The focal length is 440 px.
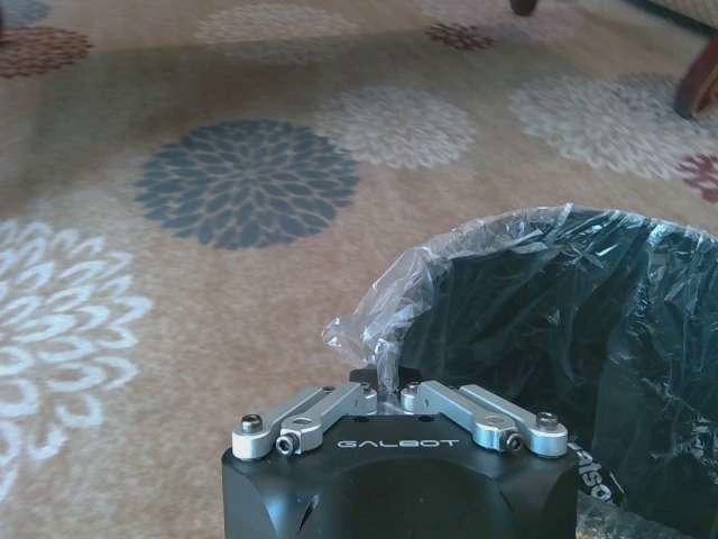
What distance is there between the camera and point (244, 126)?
87.5 cm

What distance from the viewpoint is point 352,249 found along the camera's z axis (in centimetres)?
66.7

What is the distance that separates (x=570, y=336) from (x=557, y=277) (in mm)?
34

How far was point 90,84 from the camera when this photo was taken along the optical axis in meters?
0.94

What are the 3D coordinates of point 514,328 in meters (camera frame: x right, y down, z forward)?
(0.083, 0.028, 0.239)

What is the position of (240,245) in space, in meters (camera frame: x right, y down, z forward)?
(-0.178, -0.045, 0.655)

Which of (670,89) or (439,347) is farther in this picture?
(670,89)

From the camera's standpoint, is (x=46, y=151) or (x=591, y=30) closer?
(x=46, y=151)

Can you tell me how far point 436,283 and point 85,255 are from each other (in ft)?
1.95

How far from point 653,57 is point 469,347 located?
148.9 centimetres

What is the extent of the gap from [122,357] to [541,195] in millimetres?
705

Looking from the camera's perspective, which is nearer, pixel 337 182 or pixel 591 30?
pixel 337 182

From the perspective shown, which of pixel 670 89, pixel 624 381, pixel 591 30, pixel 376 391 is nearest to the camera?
pixel 376 391

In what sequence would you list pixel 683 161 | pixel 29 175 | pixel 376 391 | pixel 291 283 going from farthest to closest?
pixel 683 161 → pixel 29 175 → pixel 291 283 → pixel 376 391

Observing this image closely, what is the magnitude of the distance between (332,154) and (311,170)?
65mm

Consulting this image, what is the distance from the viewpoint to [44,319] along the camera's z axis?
0.55m

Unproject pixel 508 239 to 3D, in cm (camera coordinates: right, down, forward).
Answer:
(7.3, -1.8, 21.7)

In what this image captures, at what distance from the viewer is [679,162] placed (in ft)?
2.97

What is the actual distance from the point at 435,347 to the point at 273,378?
33.9cm

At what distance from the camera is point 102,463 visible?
1.438ft

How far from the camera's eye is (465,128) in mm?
930

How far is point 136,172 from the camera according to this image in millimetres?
754

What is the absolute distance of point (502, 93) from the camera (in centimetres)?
105.3
